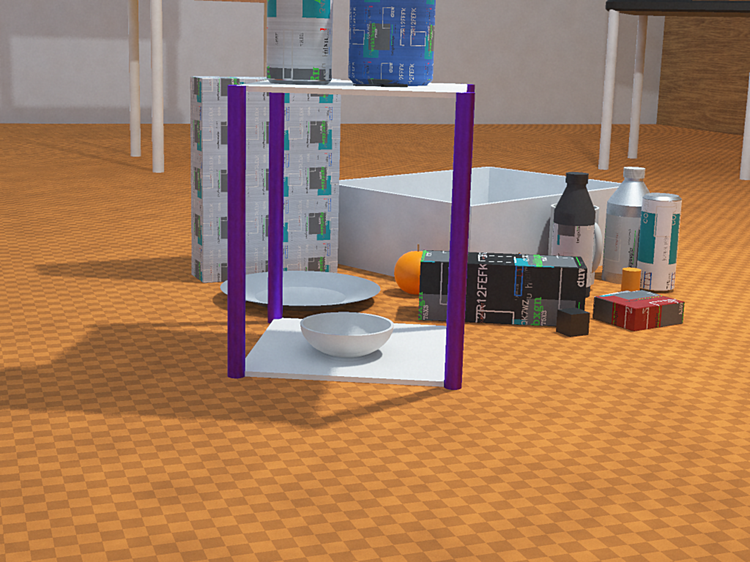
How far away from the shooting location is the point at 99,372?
3.634 feet

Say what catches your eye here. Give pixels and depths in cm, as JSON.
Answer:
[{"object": "box", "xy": [301, 179], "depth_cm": 155.3}]

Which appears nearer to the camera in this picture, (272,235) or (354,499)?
(354,499)

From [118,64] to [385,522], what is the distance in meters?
3.668

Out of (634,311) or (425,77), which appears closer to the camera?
(425,77)

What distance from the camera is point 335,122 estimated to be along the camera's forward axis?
1.558 m

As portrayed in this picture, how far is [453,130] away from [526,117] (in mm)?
609

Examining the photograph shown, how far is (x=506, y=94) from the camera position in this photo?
4757 mm

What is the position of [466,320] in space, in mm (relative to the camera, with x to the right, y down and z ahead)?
(111, 48, 1348)

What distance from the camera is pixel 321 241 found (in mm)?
1586

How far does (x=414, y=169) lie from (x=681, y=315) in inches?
65.30

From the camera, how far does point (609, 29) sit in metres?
3.017

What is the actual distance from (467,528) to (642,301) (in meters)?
0.660

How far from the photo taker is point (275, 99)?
1.261 metres

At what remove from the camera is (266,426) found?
96.8 cm

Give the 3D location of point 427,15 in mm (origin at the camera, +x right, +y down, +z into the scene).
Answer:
(54, -272, 1138)

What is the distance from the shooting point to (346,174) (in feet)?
9.224

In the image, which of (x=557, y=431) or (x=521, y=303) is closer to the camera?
(x=557, y=431)
